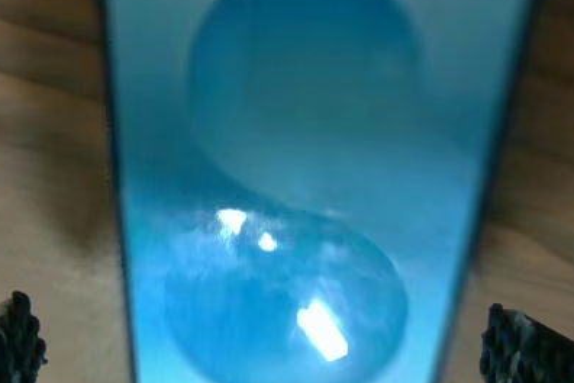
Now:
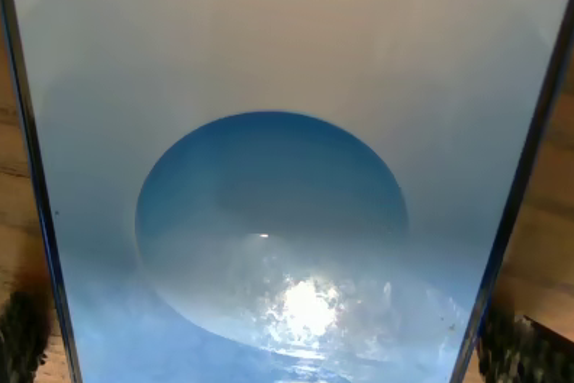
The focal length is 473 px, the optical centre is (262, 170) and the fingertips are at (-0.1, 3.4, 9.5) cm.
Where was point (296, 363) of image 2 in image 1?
[321, 222]
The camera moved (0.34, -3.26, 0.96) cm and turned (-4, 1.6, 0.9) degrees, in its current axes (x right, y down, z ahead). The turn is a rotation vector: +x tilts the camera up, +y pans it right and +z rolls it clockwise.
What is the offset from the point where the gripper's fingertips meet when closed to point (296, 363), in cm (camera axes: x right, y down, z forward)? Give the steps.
Same point in image 1: (321, 222)
Lens distortion: small
Without the rotation = (321, 222) rotated by (4, -1.6, -0.9) degrees = (308, 188)
Shift in y = 188 - 363 = -175 px
Pixels from centre = 188 - 170 = 18 px
Depth = (focal length · move down - pixels from centre · move ahead) / shift = (473 · (-3.26) - 18 · 0.96) / (-175) = (-1541.98 - 17.28) / (-175) = -1559.26 / (-175) = 8.9 cm
Right of the camera = (x - centre x) · depth / focal length = (296 - 262) · 8.9 / 473 = 0.6 cm
Down from the camera = (y - centre y) · depth / focal length = (363 - 170) · 8.9 / 473 = 3.6 cm
Offset = (right, down, depth) - fingertips = (0.6, 3.6, 8.9) - (-0.1, 3.4, 9.5) = (0.7, 0.2, -0.6) cm
Between the fingers? yes
